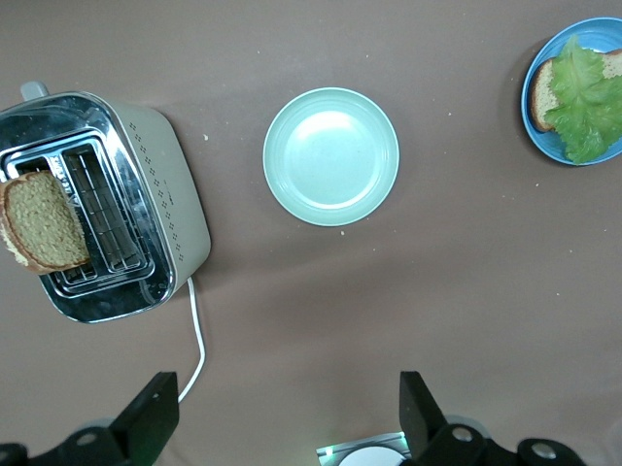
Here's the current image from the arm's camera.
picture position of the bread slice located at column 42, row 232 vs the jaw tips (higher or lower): Higher.
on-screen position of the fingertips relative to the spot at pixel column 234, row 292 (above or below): Below.
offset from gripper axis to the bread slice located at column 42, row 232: 0.27 m left, 0.05 m up.
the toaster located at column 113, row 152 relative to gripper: 0.20 m left, 0.13 m up, 0.24 m forward.
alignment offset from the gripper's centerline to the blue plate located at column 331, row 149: 0.04 m right, 0.16 m up.
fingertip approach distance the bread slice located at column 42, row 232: 0.23 m.
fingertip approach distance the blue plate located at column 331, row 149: 0.41 m.
